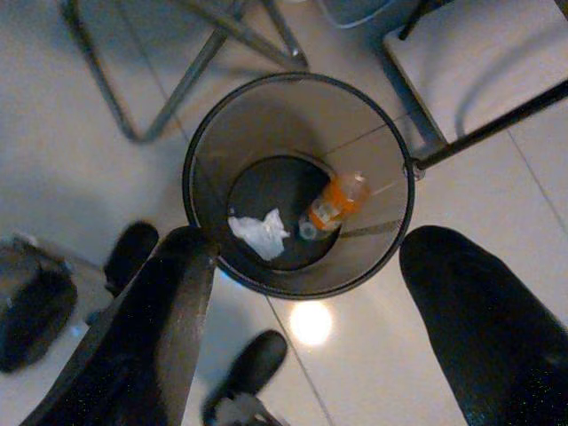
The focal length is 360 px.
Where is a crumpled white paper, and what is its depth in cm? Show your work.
Pixel: (259, 232)
Edge pixels: (244, 241), (282, 222)
Apparent span = √((282 − 244)² + (241 − 222)²) = 42 px
Real span ≈ 7.1 cm
Depth = focal length × real span / apparent span = 360 × 7.1 / 42 = 60.9 cm
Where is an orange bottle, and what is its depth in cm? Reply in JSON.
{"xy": [336, 202], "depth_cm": 52.9}
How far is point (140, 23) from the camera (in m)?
0.636
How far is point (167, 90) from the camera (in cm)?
62.8
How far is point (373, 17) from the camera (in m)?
0.662
